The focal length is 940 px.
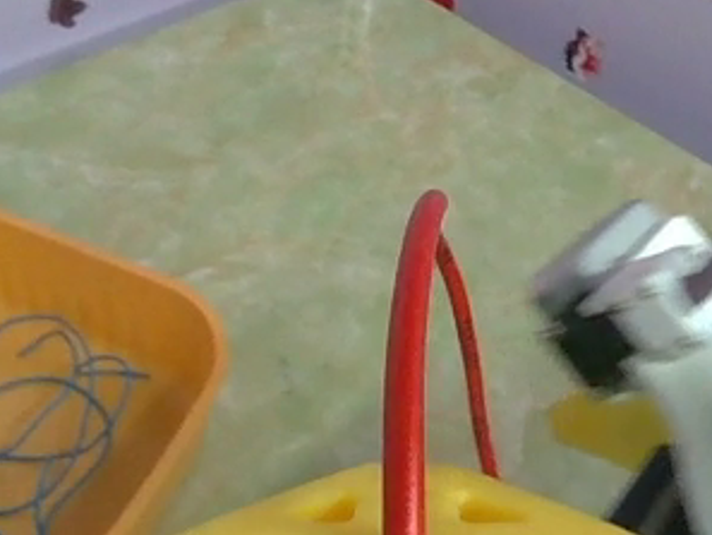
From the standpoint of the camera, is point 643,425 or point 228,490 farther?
point 228,490

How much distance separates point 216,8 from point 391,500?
0.715 m

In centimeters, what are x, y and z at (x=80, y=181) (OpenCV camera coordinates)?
(-17.2, -5.5, 59.4)

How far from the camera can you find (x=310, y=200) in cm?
60.7

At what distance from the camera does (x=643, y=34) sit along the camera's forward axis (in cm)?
74.4

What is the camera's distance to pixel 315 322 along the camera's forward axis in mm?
540

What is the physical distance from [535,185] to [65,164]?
0.311 m

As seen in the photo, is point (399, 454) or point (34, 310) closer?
point (399, 454)

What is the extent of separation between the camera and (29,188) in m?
0.584

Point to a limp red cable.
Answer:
[411,377]

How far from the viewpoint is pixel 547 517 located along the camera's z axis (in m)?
0.079

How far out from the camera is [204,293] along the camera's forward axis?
544 mm

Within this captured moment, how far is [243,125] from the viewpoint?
25.57 inches

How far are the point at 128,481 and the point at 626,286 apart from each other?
302 millimetres

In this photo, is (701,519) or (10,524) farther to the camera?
(10,524)

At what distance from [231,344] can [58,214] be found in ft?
0.466

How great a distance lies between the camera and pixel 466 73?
726 mm

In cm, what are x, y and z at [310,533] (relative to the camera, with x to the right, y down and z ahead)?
(-0.3, 2.1, 7.7)
